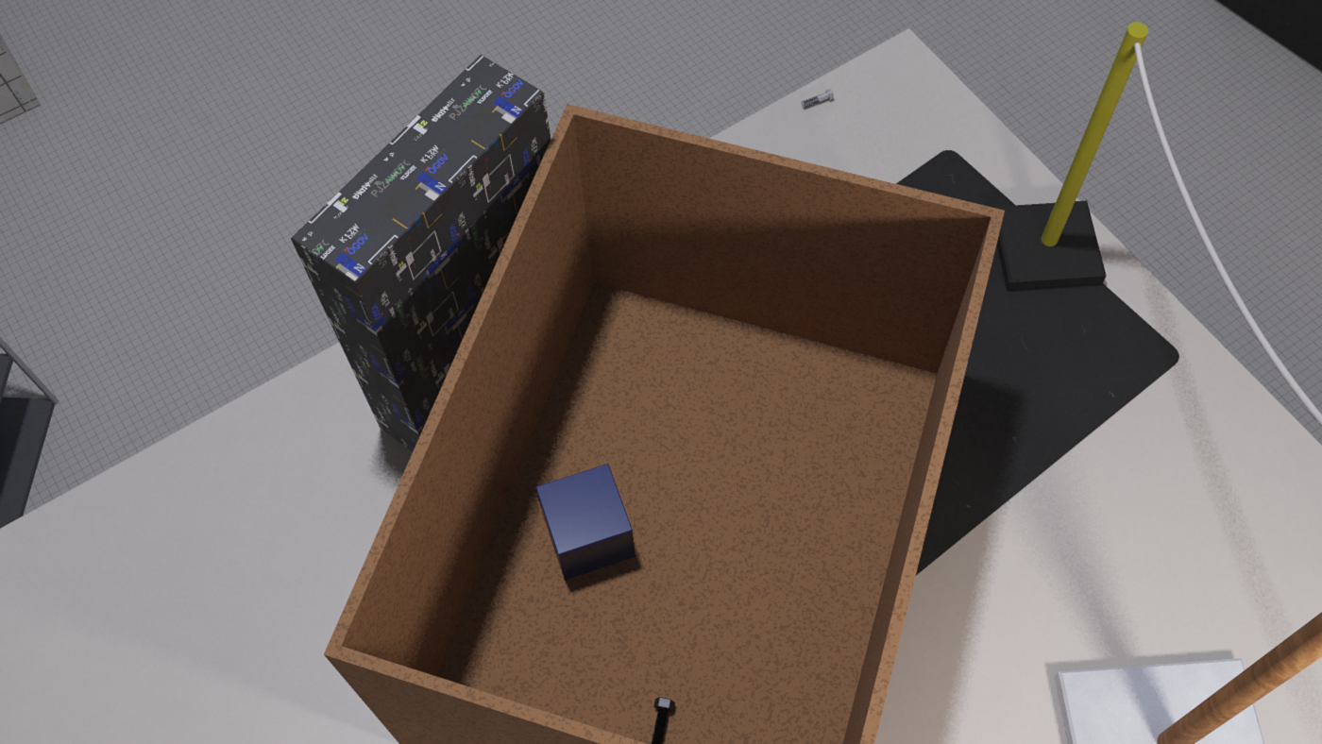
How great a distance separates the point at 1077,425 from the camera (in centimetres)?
104.6

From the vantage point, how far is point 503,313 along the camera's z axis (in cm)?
88.4

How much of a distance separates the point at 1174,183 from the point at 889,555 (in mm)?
1346

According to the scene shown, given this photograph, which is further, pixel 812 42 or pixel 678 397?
pixel 812 42

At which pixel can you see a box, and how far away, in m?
[425, 238], 0.845 m

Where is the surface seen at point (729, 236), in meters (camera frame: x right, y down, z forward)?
(0.050, -0.099, 0.989)

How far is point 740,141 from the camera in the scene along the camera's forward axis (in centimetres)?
118.0

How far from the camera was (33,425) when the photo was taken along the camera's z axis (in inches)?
76.34

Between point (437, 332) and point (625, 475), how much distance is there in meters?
0.19

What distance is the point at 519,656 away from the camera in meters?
0.97

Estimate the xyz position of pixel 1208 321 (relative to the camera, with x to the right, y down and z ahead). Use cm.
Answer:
(80.3, -7.4, 199.1)

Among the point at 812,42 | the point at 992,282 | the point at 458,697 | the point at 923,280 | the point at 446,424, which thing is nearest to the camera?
the point at 458,697

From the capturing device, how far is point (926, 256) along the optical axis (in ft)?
3.06

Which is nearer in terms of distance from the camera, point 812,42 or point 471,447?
point 471,447

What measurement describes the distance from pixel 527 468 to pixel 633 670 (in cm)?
17.7

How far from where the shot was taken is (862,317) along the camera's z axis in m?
1.03

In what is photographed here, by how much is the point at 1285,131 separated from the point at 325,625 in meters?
1.79

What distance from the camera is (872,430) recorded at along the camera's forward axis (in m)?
1.04
